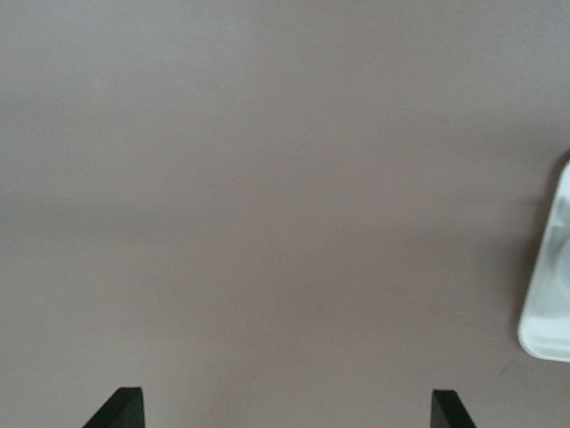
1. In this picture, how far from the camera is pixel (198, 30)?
About 43.7 centimetres
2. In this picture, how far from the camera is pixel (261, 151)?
About 46.0 centimetres
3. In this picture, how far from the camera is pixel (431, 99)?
About 43.0 centimetres
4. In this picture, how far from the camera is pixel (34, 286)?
About 52.5 centimetres
